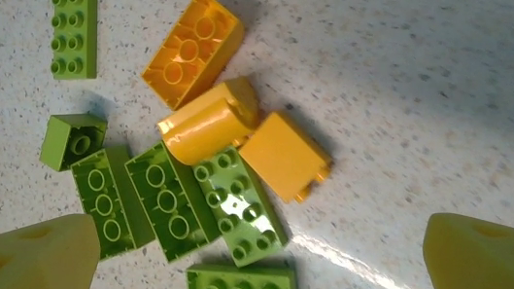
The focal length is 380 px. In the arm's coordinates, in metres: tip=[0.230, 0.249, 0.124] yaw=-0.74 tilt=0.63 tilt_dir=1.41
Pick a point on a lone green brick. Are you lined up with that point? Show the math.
Lone green brick: at (75, 31)
Going straight down, the gripper lands at: (340, 167)
Error right in the image ≈ -0.177 m
Error up in the image ≈ 0.087 m
Image right, in the arm's axes = (cos(yaw), sin(yaw)) = (cos(-0.74), sin(-0.74)) = (0.738, -0.674)
Image up, in the arm's axes = (-sin(yaw), cos(yaw)) = (0.674, 0.738)
Move = error right × image right + error up × image up = -0.177 × (0.738, -0.674) + 0.087 × (0.674, 0.738) = (-0.072, 0.184) m
New position = tip + move = (0.230, 0.249) + (-0.072, 0.184) = (0.158, 0.433) m
Distance to move = √((-0.072)² + 0.184²) = 0.198 m
Lined up (within 0.02 m)? 0.198 ≥ 0.02, so no
